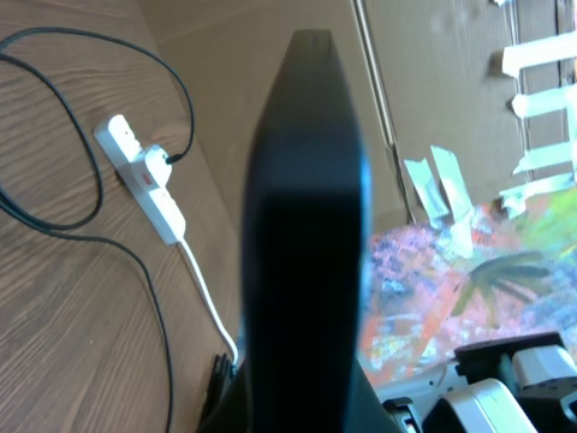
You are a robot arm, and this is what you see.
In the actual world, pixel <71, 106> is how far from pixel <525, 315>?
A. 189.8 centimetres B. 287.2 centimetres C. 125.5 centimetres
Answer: C. 125.5 centimetres
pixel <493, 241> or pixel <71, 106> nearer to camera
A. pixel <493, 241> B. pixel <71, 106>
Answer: B. pixel <71, 106>
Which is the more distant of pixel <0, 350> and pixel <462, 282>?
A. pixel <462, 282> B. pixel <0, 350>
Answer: A. pixel <462, 282>
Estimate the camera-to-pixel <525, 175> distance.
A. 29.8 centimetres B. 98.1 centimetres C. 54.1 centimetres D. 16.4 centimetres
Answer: B. 98.1 centimetres
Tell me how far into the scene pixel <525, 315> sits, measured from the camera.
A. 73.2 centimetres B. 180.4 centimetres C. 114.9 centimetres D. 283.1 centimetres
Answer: C. 114.9 centimetres
